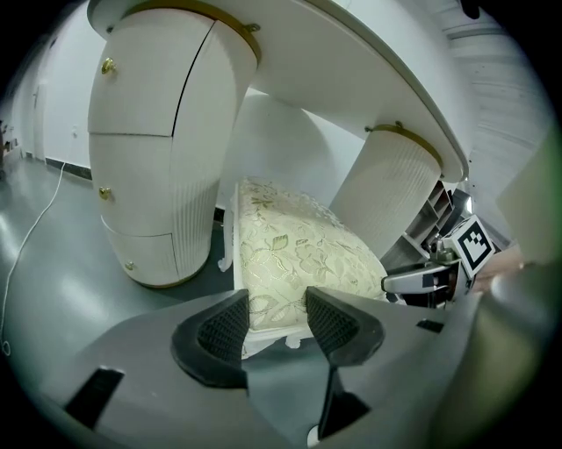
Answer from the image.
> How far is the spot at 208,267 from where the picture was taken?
About 48.8 cm from the camera.
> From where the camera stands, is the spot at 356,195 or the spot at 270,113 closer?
Should be the spot at 356,195.
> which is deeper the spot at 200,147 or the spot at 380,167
The spot at 380,167 is deeper.
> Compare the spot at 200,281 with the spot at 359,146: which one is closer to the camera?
The spot at 200,281 is the nearer one.
